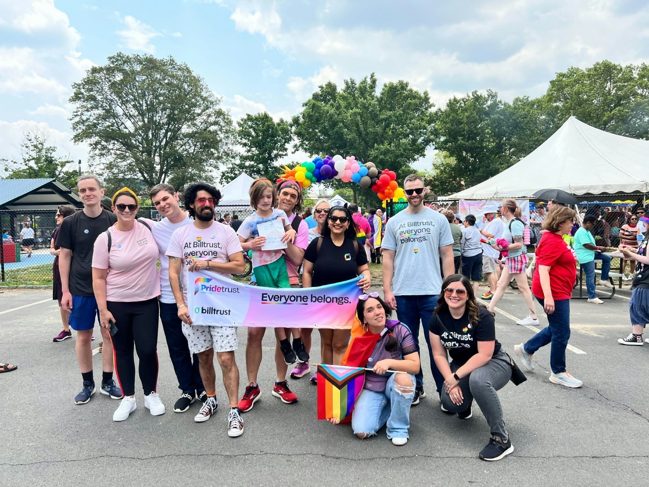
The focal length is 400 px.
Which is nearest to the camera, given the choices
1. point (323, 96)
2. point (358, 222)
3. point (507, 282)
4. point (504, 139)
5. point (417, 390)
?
point (417, 390)

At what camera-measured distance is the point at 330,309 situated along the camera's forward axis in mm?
3506

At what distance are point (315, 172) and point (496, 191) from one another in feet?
28.9

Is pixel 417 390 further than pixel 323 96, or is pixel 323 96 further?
pixel 323 96

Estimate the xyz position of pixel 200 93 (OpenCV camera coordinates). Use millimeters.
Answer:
(-11889, -14358, 38156)

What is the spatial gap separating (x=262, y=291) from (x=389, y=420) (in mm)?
1470

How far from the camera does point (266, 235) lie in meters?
3.54

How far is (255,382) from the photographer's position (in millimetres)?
3645

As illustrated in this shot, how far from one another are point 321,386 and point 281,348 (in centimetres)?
79

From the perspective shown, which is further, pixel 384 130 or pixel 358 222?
pixel 384 130

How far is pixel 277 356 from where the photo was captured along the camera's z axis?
12.4 ft

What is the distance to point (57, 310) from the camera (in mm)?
7762

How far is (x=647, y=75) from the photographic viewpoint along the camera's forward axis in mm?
32969

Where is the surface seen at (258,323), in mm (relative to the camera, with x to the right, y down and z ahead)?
(-575, 697, 3467)

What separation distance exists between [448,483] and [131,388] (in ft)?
8.70

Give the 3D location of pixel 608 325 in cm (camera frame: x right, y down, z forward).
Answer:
(444, 128, 623)

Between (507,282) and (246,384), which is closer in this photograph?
(246,384)

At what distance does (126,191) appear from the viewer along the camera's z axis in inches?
133

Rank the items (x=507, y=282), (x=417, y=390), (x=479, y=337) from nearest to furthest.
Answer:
1. (x=479, y=337)
2. (x=417, y=390)
3. (x=507, y=282)

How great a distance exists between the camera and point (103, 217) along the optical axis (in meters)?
3.97

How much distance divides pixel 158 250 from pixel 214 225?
1.94ft

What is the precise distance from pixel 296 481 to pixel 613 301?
8083mm

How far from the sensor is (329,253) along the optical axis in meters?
3.58
